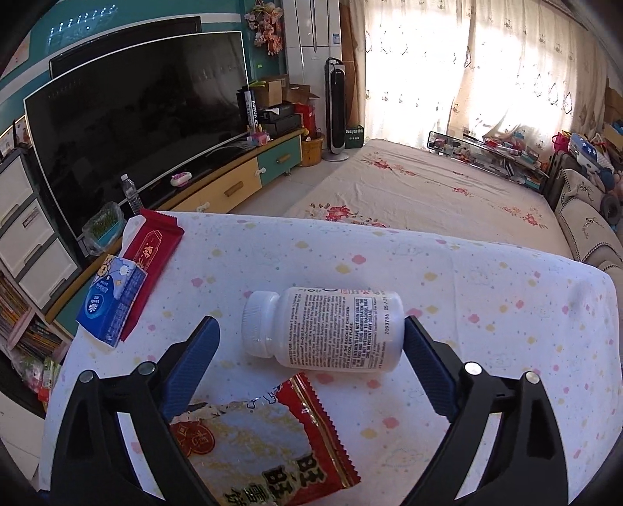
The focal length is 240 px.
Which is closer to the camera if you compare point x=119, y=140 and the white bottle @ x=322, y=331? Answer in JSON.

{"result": "white bottle @ x=322, y=331"}

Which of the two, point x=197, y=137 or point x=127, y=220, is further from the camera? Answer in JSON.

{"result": "point x=197, y=137"}

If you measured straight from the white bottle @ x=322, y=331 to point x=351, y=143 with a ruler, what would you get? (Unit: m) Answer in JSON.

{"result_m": 2.384}

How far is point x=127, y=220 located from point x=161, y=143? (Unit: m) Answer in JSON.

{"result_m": 0.501}

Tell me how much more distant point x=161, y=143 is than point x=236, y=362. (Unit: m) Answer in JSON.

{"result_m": 0.951}

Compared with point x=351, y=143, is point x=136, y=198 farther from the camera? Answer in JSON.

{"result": false}

